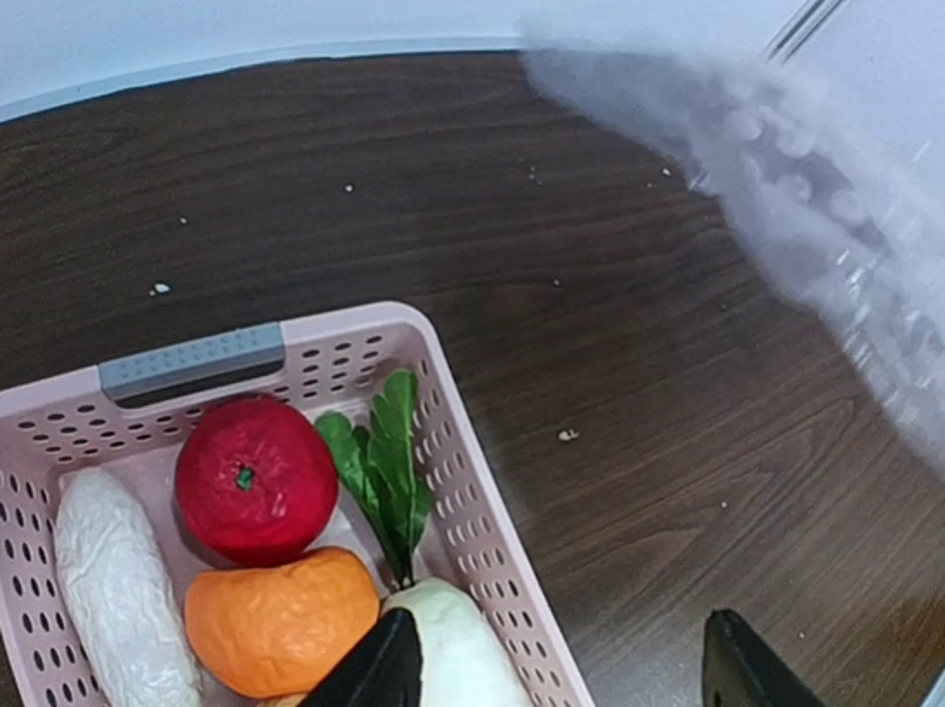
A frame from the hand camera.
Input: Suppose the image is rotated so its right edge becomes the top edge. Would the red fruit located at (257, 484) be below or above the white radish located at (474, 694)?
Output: Below.
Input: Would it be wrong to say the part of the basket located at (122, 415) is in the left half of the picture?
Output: No.
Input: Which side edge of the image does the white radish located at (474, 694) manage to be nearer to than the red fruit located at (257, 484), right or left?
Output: Right.
